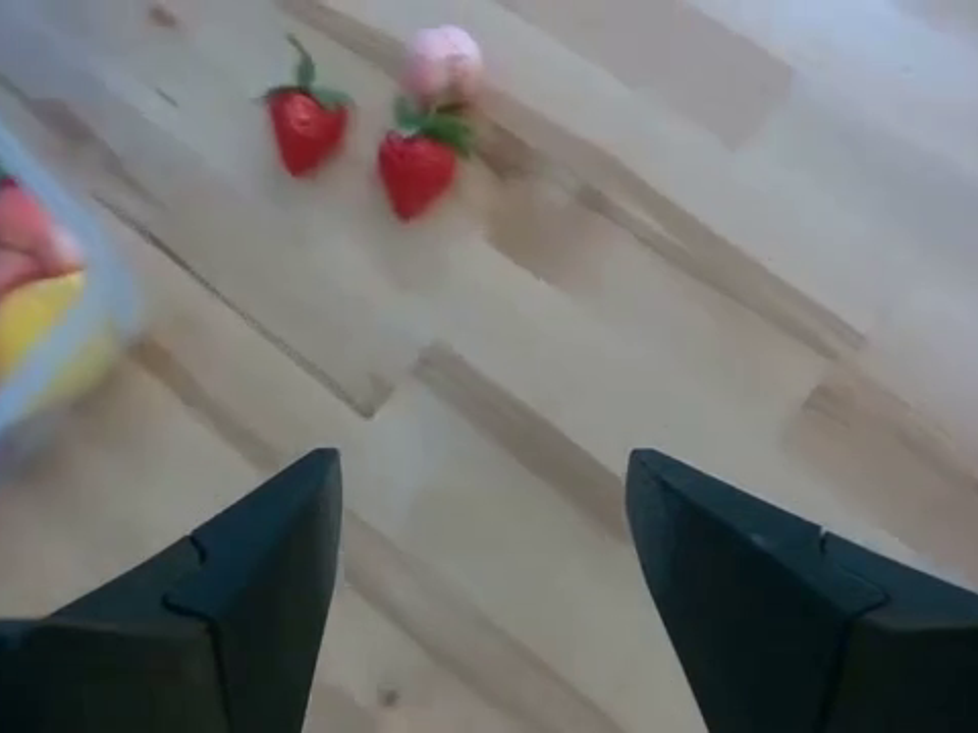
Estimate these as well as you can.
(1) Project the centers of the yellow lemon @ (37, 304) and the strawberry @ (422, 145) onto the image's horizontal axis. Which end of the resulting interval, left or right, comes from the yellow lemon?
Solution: Left
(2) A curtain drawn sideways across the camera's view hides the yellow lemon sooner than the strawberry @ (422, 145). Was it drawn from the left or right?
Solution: Left
